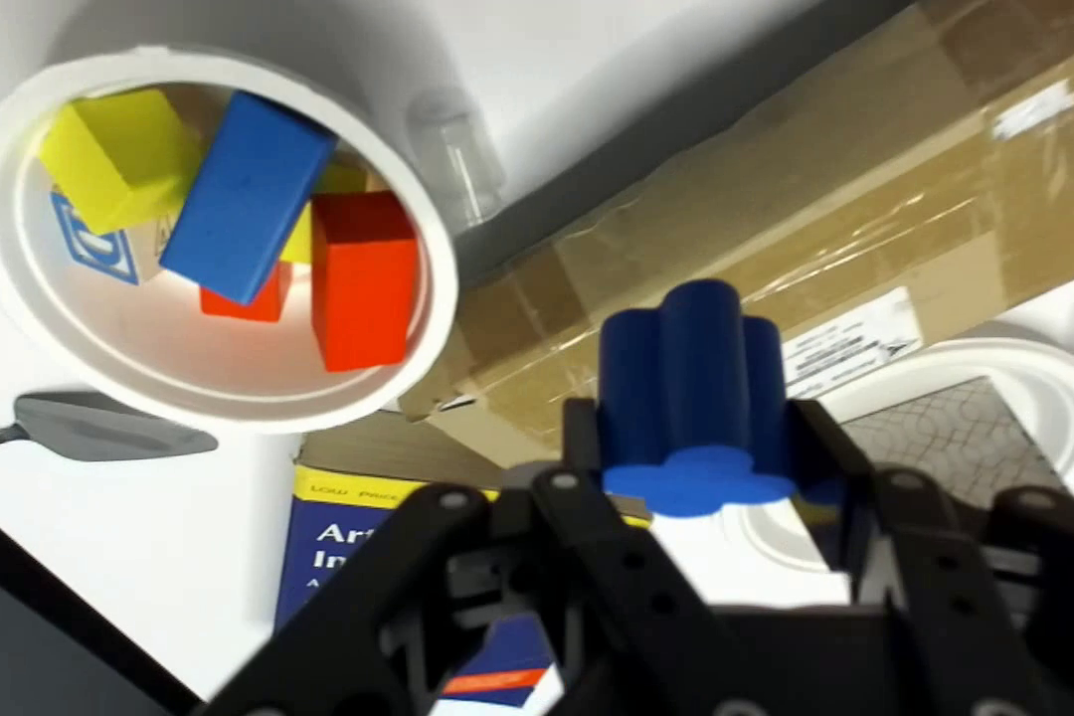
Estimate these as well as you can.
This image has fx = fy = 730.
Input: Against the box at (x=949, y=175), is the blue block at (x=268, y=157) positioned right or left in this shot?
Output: Left.
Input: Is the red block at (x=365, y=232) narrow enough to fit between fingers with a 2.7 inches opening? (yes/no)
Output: Yes.
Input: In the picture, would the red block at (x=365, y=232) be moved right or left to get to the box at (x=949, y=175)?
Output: Right.
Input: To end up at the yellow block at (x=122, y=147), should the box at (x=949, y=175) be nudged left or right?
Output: Left.
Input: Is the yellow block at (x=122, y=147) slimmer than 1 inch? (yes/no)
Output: No.
